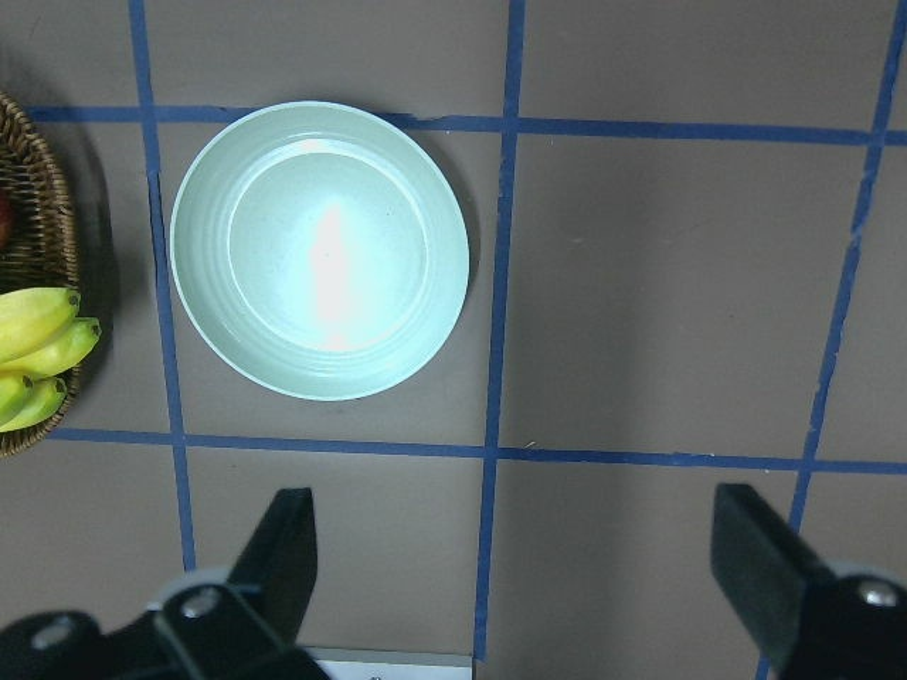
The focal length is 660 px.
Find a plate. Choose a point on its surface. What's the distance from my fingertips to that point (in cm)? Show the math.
Where the fingertips would meet: pixel (512, 498), depth ≈ 15.9 cm
Plate: pixel (319, 251), depth ≈ 45.2 cm
Forward = object depth − fingertip depth = 45.2 − 15.9 = 29.3 cm
Right of the fingertips ≈ -11.0 cm
Down from the fingertips ≈ -9.7 cm
Total distance = √(forward² + right² + down²) = √(29.3² + (-11.0)² + (-9.7)²) = 32.8 cm
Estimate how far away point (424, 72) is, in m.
0.422
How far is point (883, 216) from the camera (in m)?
0.442
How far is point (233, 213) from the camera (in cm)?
44.2
